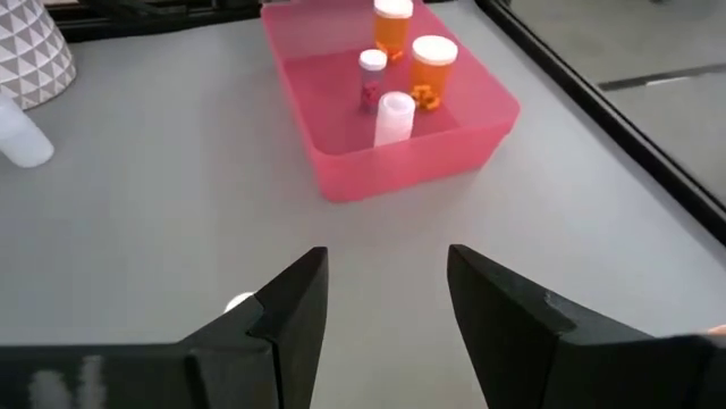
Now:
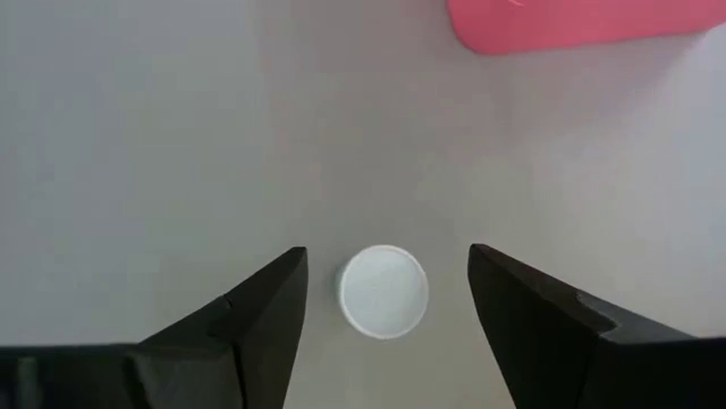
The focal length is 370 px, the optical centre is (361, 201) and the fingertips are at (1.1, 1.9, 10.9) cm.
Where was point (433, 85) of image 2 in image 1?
[314, 224]
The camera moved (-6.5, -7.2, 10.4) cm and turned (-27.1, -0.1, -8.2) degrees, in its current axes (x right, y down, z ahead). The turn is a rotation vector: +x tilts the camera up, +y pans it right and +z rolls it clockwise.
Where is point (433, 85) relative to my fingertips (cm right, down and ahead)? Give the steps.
Match in image 1: (314, 224)
Lens distortion: small
Without the rotation = (314, 224) rotated by (27.1, 0.1, 8.2) degrees = (321, 32)
Shift in x = 321 - 433 = -112 px
Pixels from centre = 321 - 361 = -40 px
Depth = (focal length * move right - pixels from centre * move ahead) / shift = (370 * (-6.5) - (-40) * 10.4) / (-112) = (-2405 - (-416)) / (-112) = -1989 / (-112) = 17.8 cm
Right of the camera = (x - centre x) * depth / focal length = (433 - 361) * 17.8 / 370 = 3.5 cm
Down from the camera = (y - centre y) * depth / focal length = (85 - 201) * 17.8 / 370 = -5.6 cm
Offset = (right, down, depth) - fingertips = (3.5, -5.6, 17.8) - (1.1, 1.9, 10.9) = (2.4, -7.5, 6.9) cm
Is that point where the fingertips would close? no
